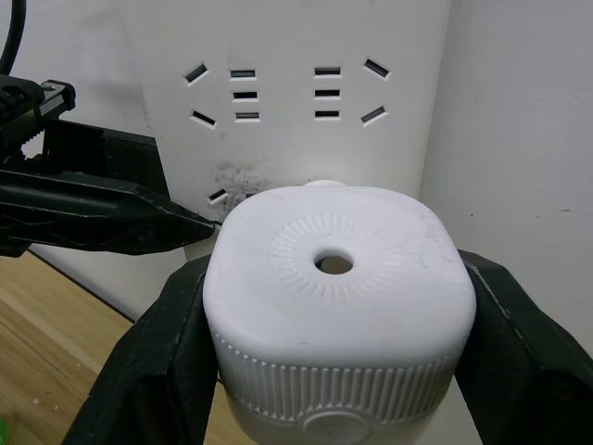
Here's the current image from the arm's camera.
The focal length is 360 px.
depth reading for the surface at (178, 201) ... 124 millimetres
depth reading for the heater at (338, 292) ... 69 millimetres
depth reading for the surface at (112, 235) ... 117 millimetres
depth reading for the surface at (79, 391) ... 332 millimetres
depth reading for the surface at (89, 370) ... 348 millimetres
